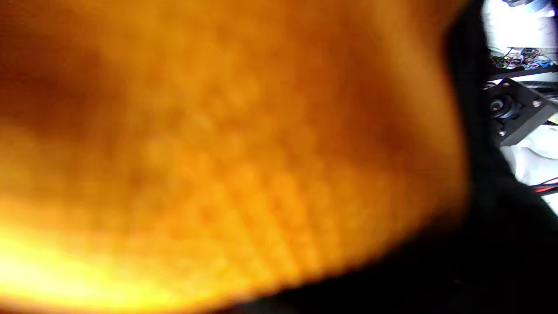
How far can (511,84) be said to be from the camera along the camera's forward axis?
0.19 m

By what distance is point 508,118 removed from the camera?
0.19 meters

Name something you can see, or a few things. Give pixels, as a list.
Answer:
- backpack [217, 152]

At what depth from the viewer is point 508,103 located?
0.19 m
